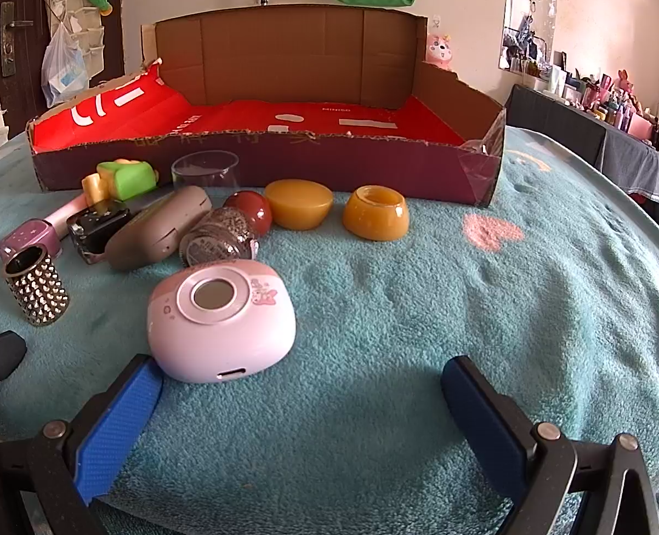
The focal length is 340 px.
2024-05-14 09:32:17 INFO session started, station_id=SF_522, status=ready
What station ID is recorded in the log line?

SF_522

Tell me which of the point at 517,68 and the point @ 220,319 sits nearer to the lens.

The point @ 220,319.

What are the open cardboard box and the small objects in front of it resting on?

They are resting on a teal fleece cloth.

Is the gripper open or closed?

Open

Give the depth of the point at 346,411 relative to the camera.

9.9cm.

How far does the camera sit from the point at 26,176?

23.8cm.

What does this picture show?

A gripper reaches over a teal fleece cloth holding a pink rounded device, assorted small items and an open cardboard box.

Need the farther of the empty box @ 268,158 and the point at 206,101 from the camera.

The point at 206,101.

